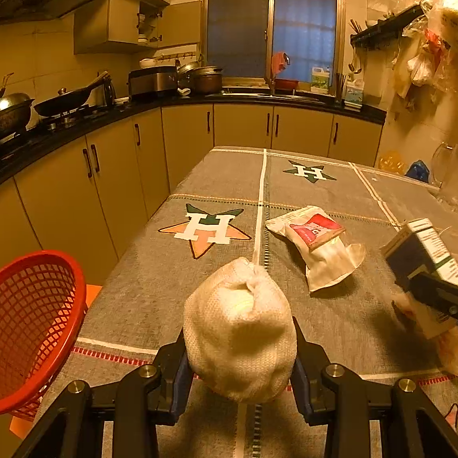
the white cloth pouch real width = 4.1 cm.
